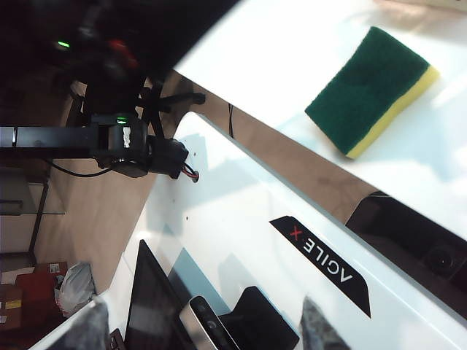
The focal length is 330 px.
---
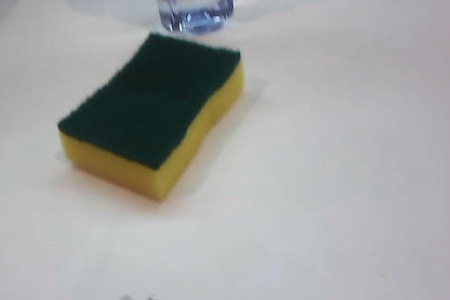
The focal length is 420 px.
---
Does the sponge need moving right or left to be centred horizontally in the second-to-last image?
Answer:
left
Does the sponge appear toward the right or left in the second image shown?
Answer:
left
